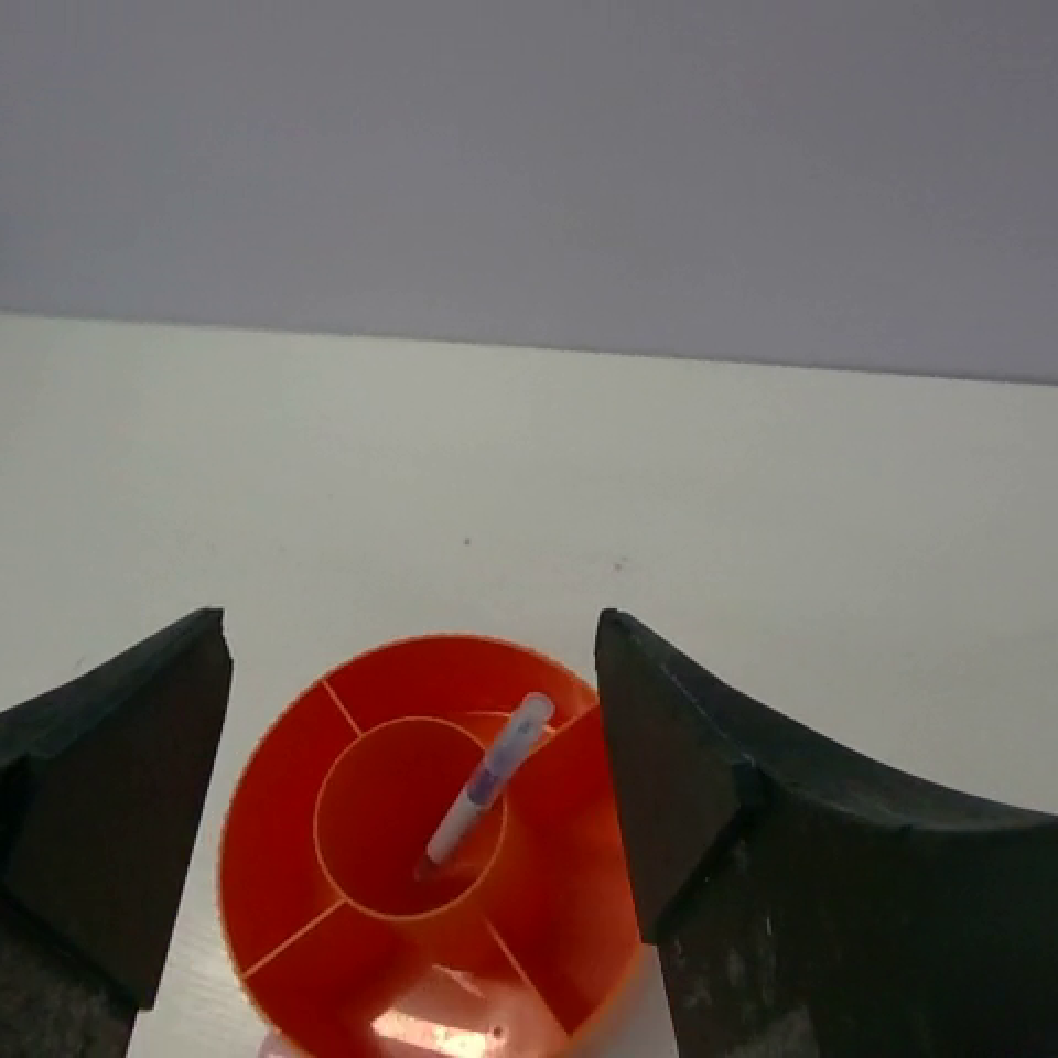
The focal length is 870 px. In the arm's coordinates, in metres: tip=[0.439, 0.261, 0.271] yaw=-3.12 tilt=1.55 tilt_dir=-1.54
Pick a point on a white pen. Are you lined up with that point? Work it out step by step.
White pen: at (490, 783)
Going straight down, the gripper lands at: (583, 941)
Error right in the picture ≈ -0.012 m
Error up in the picture ≈ 0.020 m
Picture right, in the arm's axes = (cos(yaw), sin(yaw)) = (cos(-3.12), sin(-3.12)) = (-1.000, -0.022)
Picture up, in the arm's axes = (-sin(yaw), cos(yaw)) = (0.022, -1.000)
Move = error right · picture right + error up · picture up = -0.012 · (-1.000, -0.022) + 0.020 · (0.022, -1.000) = (0.012, -0.020) m
Target = tip + move = (0.439, 0.261) + (0.012, -0.020) = (0.451, 0.241) m
Distance to move = √(0.012² + (-0.020)²) = 0.023 m
Lined up (within 0.02 m)? 0.023 ≥ 0.02, so no
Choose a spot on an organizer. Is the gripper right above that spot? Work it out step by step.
Organizer: at (281, 849)
Going straight down, the gripper lands at: (583, 941)
Error right in the picture ≈ -0.101 m
Error up in the picture ≈ 0.024 m
Picture right, in the arm's axes = (cos(yaw), sin(yaw)) = (cos(-3.12), sin(-3.12)) = (-1.000, -0.022)
Picture up, in the arm's axes = (-sin(yaw), cos(yaw)) = (0.022, -1.000)
Move = error right · picture right + error up · picture up = -0.101 · (-1.000, -0.022) + 0.024 · (0.022, -1.000) = (0.102, -0.022) m
Target = tip + move = (0.439, 0.261) + (0.102, -0.022) = (0.541, 0.239) m
Distance to move = √(0.102² + (-0.022)²) = 0.104 m
Lined up (within 0.02 m)? 0.104 ≥ 0.02, so no
